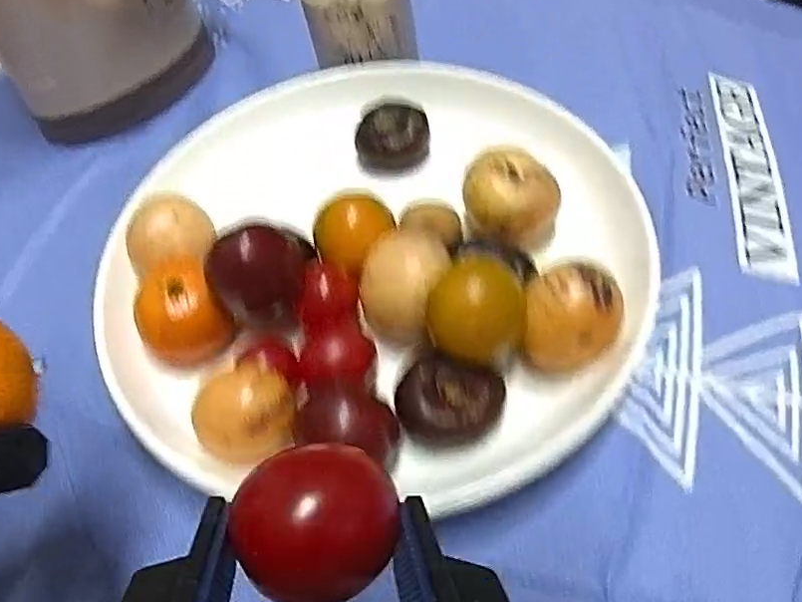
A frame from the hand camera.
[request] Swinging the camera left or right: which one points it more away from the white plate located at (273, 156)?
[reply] Right
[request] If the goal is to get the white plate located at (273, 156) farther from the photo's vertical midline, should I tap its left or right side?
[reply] Right
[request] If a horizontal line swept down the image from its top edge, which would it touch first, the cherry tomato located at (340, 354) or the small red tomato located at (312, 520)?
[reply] The cherry tomato
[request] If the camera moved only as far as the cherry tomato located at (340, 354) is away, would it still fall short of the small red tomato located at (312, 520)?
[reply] No
